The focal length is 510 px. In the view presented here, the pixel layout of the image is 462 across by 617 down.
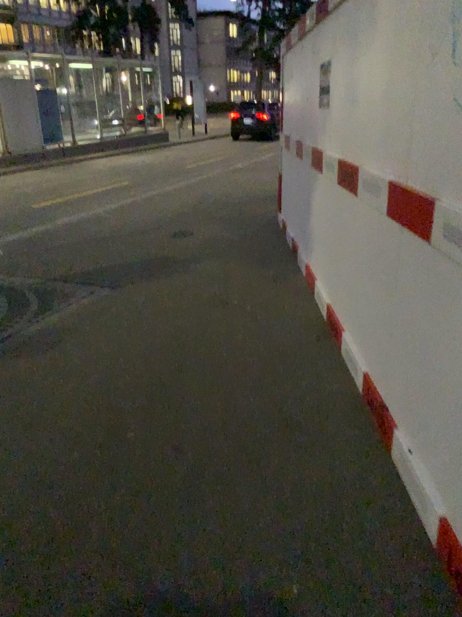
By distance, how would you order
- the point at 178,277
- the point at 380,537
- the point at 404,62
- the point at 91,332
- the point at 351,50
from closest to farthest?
the point at 380,537, the point at 404,62, the point at 351,50, the point at 91,332, the point at 178,277

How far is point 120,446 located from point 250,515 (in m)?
0.73

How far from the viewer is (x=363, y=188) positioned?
8.45 feet

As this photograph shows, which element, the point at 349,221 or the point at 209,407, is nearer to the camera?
the point at 209,407

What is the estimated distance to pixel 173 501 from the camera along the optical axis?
6.56 feet

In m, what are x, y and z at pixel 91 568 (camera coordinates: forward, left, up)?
(1.72, 0.47, -0.90)

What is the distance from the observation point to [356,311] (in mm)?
2871

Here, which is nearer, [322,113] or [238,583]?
[238,583]

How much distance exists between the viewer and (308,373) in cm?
292

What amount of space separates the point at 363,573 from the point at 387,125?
1.72 metres

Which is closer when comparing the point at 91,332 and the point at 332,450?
the point at 332,450

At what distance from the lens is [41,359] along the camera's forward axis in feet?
10.6

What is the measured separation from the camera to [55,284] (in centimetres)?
458

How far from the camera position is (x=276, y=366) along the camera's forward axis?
301 cm

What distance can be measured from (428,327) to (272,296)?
7.55 feet

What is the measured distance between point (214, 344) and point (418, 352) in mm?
1623

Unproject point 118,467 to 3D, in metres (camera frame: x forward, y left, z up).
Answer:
(2.20, 0.48, -0.71)

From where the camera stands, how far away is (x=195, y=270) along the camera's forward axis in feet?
15.6

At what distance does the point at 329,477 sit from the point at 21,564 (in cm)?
119

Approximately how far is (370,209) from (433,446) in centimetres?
116

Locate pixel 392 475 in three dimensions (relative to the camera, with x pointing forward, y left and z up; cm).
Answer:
(210, -67, -71)

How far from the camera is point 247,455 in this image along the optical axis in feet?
7.36

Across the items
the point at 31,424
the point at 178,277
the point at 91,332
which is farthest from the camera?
the point at 178,277
